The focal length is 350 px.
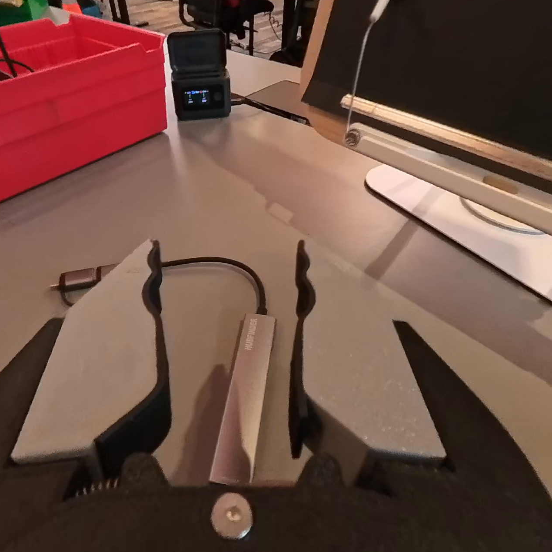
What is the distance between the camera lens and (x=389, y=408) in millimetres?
73

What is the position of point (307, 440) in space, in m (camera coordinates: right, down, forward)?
(0.006, 0.036, 0.078)

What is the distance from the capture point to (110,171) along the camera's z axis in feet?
1.203

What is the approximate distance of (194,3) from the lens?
7.490 feet

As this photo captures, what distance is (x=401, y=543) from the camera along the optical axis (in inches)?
1.96

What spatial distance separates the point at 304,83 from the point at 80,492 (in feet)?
1.025

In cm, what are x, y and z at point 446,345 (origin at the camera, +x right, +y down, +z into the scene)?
(10.6, 4.5, 24.4)

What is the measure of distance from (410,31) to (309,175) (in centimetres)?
16.0

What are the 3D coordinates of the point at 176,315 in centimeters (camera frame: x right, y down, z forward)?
(-7.3, 2.9, 24.2)

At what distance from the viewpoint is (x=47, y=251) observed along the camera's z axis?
0.277 m

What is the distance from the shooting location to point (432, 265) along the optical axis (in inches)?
11.60

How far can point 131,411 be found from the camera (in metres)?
0.064

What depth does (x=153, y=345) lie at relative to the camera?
8.0cm

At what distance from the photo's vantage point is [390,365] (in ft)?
0.272
